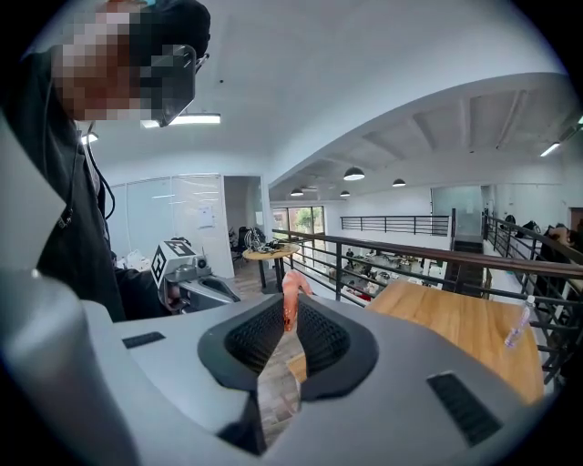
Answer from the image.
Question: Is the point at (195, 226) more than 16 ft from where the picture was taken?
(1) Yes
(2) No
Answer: 2

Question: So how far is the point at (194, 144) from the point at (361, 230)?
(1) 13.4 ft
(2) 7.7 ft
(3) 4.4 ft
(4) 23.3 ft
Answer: 4

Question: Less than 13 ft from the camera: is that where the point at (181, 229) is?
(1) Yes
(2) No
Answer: 1

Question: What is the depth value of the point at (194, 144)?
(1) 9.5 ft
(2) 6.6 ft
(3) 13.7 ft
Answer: 2

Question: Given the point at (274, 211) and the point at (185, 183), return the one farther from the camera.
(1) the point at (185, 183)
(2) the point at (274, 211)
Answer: 2

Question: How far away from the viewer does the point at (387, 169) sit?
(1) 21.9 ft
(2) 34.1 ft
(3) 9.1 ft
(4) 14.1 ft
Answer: 4

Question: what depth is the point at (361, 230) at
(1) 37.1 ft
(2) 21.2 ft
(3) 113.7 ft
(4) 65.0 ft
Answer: 2

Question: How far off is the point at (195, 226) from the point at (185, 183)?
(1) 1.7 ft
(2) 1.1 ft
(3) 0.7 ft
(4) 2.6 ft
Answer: 4

